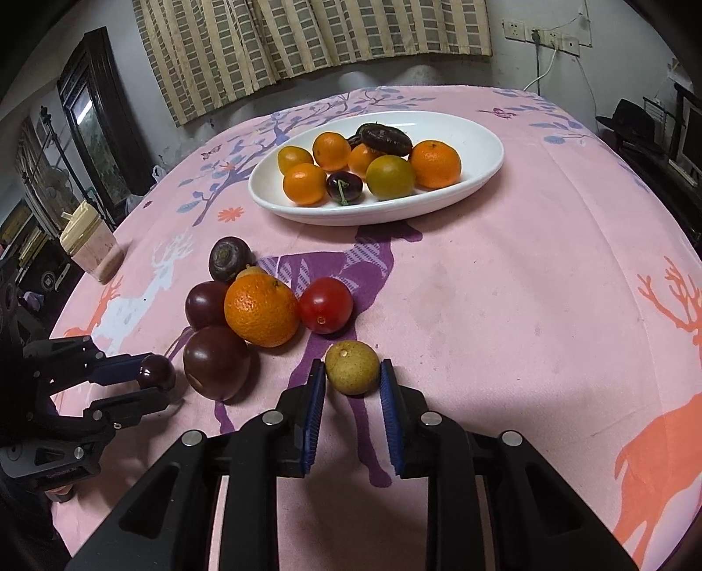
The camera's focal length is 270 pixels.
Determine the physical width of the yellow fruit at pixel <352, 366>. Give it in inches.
0.9in
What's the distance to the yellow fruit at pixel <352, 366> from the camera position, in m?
0.114m
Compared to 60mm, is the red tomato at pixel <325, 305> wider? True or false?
false
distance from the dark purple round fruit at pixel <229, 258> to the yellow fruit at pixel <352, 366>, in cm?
13.2cm
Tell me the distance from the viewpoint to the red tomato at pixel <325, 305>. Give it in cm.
13.5cm
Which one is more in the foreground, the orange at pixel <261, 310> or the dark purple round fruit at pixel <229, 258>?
the orange
